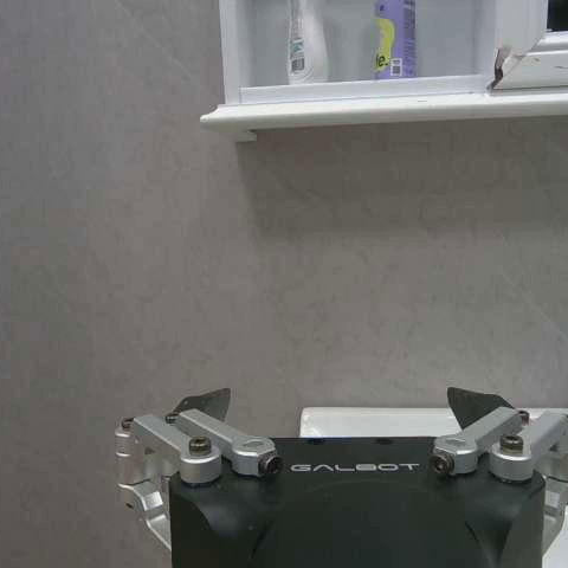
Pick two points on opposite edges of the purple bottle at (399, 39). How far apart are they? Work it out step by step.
Real size ≈ 3.9 cm
Opposite edges: (380, 39), (414, 39)
Size in pixels = 414 − 380 = 34 px
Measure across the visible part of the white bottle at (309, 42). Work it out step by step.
Real size ≈ 3.8 cm
Opposite edges: (289, 42), (324, 42)
Size in pixels = 324 − 289 = 35 px
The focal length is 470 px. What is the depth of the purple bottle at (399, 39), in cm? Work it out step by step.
Distance from the camera = focal length × real size ÷ size in pixels = 470 × 3.9 ÷ 34 = 53.9 cm
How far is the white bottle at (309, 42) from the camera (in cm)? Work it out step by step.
Distance from the camera = focal length × real size ÷ size in pixels = 470 × 3.8 ÷ 35 = 51.0 cm
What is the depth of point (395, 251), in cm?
60.9
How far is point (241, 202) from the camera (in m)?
0.619
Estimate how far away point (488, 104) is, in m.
0.453
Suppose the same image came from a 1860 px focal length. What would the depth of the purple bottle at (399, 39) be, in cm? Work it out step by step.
Distance from the camera = focal length × real size ÷ size in pixels = 1860 × 3.9 ÷ 34 = 213.4 cm
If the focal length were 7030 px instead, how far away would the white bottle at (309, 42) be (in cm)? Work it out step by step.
Distance from the camera = focal length × real size ÷ size in pixels = 7030 × 3.8 ÷ 35 = 763.3 cm
